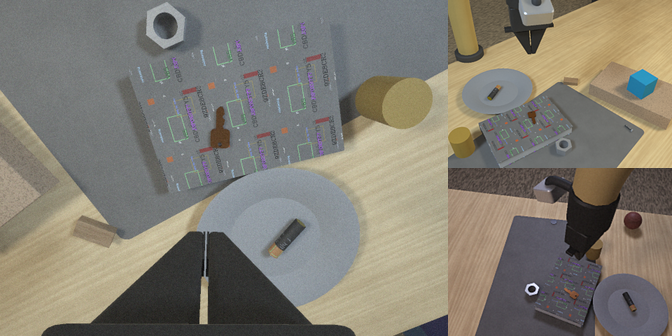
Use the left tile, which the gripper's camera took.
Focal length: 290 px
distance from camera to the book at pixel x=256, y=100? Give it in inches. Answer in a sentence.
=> The camera is separated from the book at pixel x=256, y=100 by 10.7 in.
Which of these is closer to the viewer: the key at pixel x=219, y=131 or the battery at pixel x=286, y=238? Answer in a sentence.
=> Comparing the key at pixel x=219, y=131 and the battery at pixel x=286, y=238, the smaller distance from the camera belongs to the key.
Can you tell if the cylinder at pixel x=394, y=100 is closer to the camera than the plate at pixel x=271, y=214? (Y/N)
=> Y.
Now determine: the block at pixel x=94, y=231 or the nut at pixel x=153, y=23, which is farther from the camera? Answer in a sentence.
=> In terms of distance to the camera, between the block at pixel x=94, y=231 and the nut at pixel x=153, y=23 the larger belongs to the block.
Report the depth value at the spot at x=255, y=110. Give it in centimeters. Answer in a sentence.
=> Relative to the camera, the spot at x=255, y=110 sits at a depth of 27.4 cm.
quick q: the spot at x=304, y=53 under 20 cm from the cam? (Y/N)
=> N.
